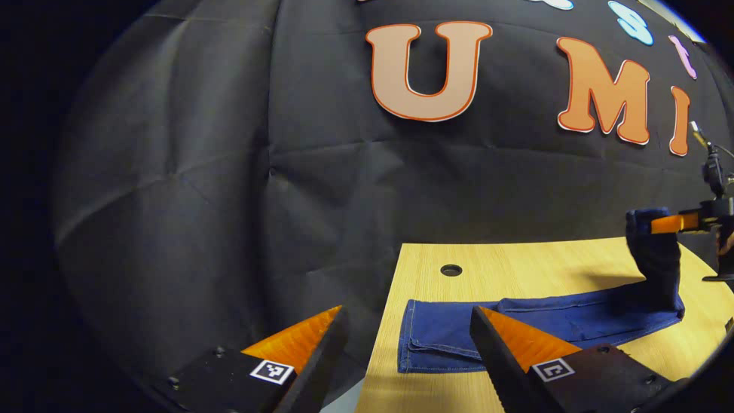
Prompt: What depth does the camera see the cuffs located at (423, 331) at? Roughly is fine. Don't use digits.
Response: Three hundred seventy millimetres.

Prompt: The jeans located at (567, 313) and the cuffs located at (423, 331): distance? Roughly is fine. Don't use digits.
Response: Three hundred twenty-two millimetres.

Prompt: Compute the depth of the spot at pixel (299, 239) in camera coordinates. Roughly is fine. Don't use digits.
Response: Six hundred ninety-one millimetres.

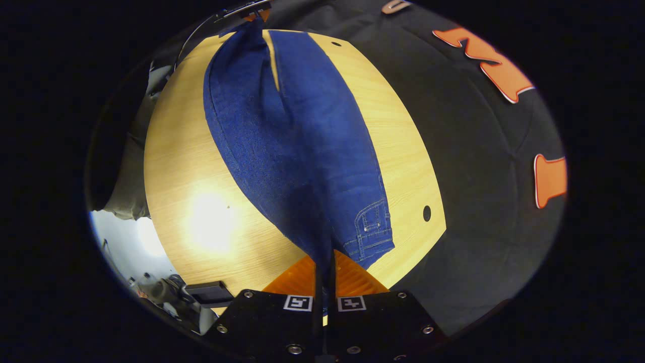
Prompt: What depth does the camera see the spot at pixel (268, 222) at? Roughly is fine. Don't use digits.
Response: Two hundred twelve millimetres.

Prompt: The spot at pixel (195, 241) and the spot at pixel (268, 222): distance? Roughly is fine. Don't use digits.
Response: One hundred eighteen millimetres.

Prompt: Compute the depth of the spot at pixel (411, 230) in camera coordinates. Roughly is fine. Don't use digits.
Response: Three hundred sixty-five millimetres.

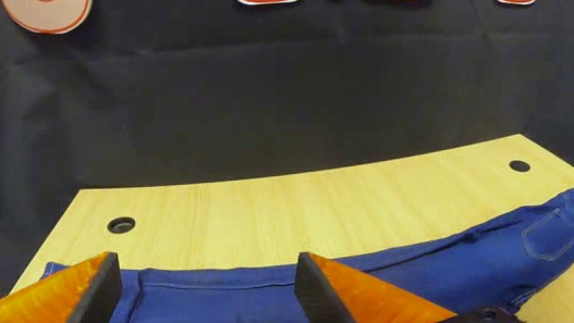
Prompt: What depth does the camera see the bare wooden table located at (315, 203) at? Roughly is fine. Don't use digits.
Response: Six hundred eighty-eight millimetres.

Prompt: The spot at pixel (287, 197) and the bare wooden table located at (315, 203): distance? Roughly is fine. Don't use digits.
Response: Sixty-two millimetres.

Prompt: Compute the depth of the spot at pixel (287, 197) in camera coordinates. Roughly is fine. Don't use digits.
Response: Seven hundred twelve millimetres.

